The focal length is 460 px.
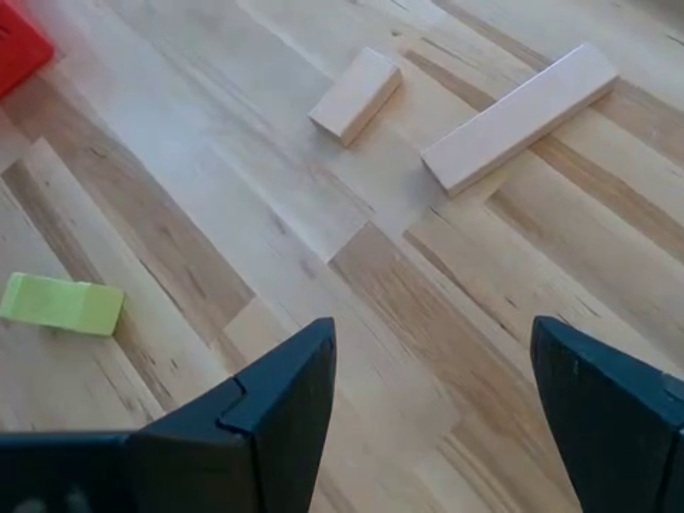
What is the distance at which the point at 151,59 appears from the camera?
0.376 m

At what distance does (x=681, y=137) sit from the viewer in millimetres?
243

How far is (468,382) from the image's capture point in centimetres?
24.4

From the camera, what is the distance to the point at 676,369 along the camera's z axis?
0.215m

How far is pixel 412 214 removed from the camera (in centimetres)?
27.9

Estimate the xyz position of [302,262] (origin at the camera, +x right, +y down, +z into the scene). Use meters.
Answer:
(-0.023, 0.004, 0.292)

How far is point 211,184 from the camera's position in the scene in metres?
0.327

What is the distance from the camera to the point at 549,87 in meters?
0.259

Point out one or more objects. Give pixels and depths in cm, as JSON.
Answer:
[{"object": "long tan bar", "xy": [517, 117], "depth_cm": 26.0}, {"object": "small tan block", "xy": [355, 97], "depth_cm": 29.4}]

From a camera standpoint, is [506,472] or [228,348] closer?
[506,472]

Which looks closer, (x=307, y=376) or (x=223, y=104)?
(x=307, y=376)

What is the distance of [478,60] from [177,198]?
8.79 inches

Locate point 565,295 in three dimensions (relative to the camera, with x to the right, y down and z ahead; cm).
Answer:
(12.2, 2.2, 24.1)

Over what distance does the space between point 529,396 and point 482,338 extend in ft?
0.127

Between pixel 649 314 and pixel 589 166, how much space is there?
3.54 inches

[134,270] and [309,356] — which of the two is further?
[134,270]

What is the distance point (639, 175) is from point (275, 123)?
9.18 inches

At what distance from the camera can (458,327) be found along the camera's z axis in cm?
25.4
